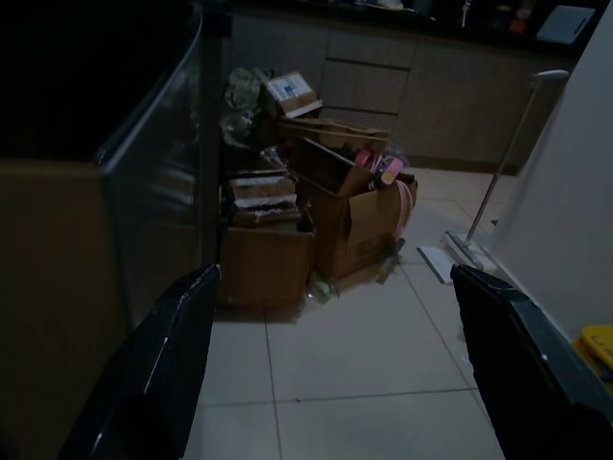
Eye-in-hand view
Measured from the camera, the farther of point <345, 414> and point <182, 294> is point <345, 414>.
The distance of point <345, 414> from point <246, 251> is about 44.8 cm.
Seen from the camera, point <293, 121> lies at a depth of 121.6 cm.
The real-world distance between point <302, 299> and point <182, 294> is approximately 102.9 cm.
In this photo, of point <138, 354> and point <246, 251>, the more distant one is point <246, 251>.
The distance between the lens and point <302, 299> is 110.0 cm.
